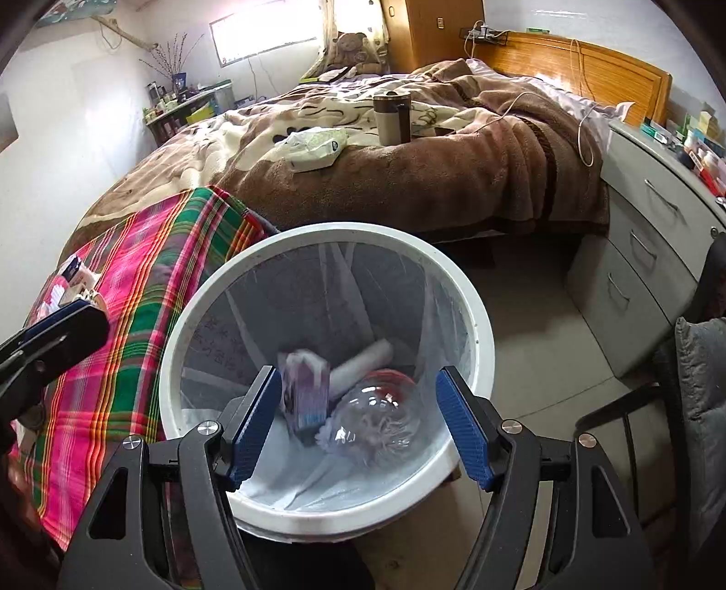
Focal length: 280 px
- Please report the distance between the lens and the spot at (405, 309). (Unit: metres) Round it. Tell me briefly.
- 0.26 meters, roughly.
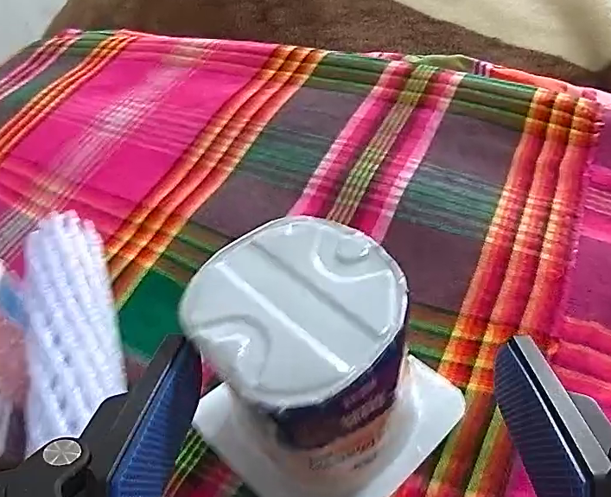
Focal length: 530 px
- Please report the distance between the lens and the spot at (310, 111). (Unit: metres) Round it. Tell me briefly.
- 0.24 meters, roughly.
